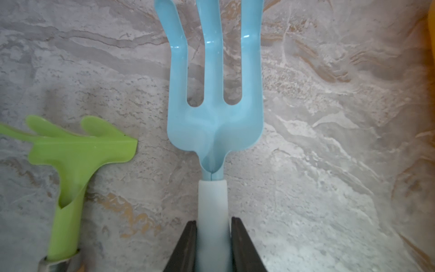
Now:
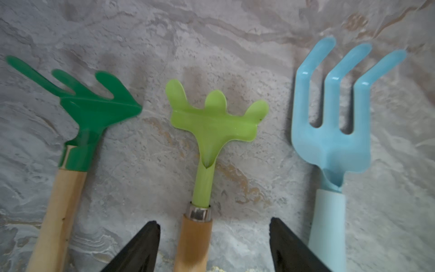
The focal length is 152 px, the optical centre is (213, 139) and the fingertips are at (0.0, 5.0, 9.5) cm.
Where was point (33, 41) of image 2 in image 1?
out of view
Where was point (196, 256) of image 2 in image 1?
out of view
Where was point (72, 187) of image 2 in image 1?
out of view
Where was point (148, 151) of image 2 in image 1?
[5, 199]
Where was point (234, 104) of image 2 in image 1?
[109, 121]
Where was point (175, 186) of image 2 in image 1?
[43, 235]
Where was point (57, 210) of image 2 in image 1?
out of view
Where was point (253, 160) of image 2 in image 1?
[137, 181]
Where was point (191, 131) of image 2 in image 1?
[52, 165]
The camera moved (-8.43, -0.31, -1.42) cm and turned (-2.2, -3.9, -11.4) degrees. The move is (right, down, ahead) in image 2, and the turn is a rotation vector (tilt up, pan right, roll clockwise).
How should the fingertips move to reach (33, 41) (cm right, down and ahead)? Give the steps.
Match in image 1: out of view, so can't triangulate
Depth by eye ≈ 14.1 cm
Right of the camera ≈ -16.7 cm
Down from the camera ≈ -8.5 cm
Offset = (right, down, depth) - fingertips = (-16.7, -8.5, 14.1) - (0.0, 5.0, 9.5) = (-16.7, -13.5, 4.6) cm
Would closing now pinch that exact spot? no
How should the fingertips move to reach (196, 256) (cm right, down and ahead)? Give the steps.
Match in image 1: out of view, so can't triangulate
Depth by eye ≈ 10.0 cm
Right of the camera ≈ -1.1 cm
Down from the camera ≈ 7.2 cm
Offset = (right, down, depth) - fingertips = (-1.1, 7.2, 10.0) - (0.0, 5.0, 9.5) = (-1.1, 2.2, 0.5) cm
Would closing now pinch that exact spot? no
